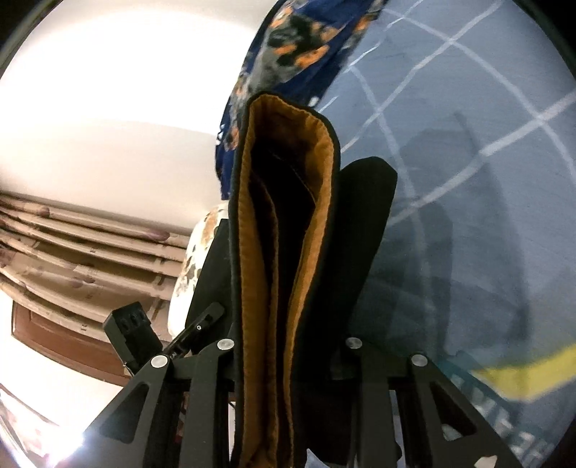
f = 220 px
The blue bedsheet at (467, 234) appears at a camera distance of 95 millimeters.
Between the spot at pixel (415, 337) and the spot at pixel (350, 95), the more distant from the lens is the spot at pixel (350, 95).
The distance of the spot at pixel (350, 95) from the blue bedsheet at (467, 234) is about 240 millimeters.
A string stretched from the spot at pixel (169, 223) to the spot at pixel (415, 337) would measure 1321 millimeters.
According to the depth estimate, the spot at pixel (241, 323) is 68 millimeters from the camera.
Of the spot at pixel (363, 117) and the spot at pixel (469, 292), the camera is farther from the spot at pixel (363, 117).
